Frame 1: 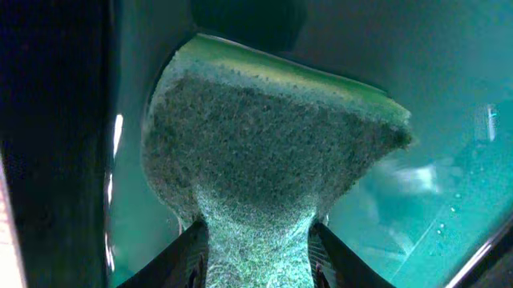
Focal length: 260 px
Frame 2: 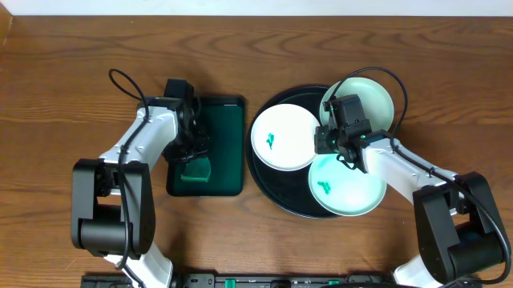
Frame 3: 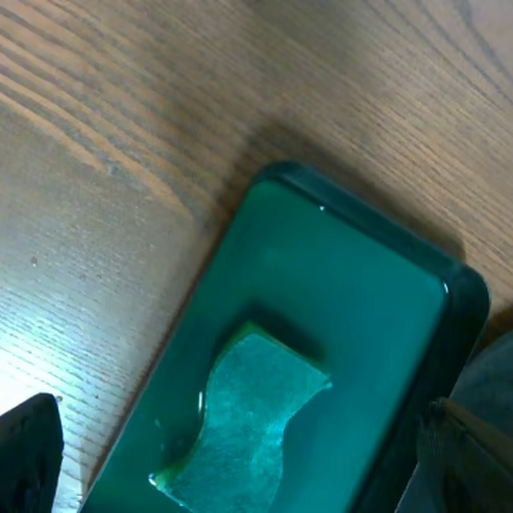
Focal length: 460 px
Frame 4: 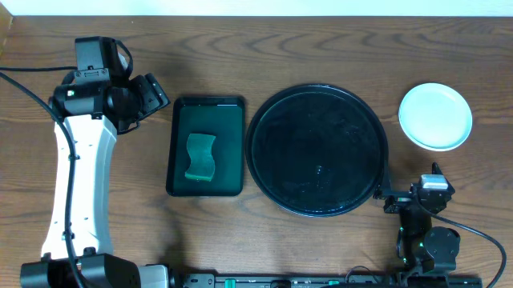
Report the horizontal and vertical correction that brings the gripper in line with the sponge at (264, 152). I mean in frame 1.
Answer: right: 0.1 in and up: 1.6 in
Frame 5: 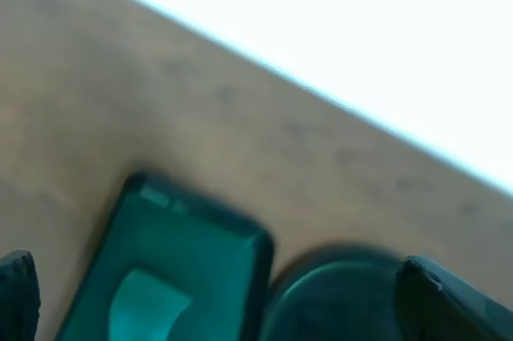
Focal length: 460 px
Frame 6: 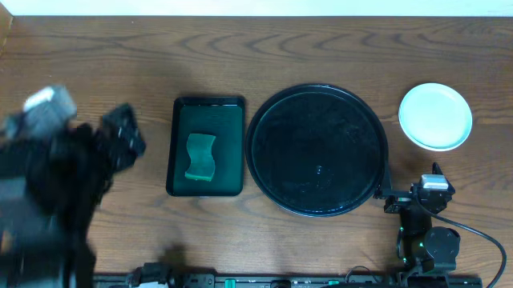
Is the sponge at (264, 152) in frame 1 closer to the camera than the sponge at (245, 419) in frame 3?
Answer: yep
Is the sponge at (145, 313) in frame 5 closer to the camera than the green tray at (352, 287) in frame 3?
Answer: nope
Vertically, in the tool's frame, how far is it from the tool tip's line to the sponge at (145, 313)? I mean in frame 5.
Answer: down: 11.6 in
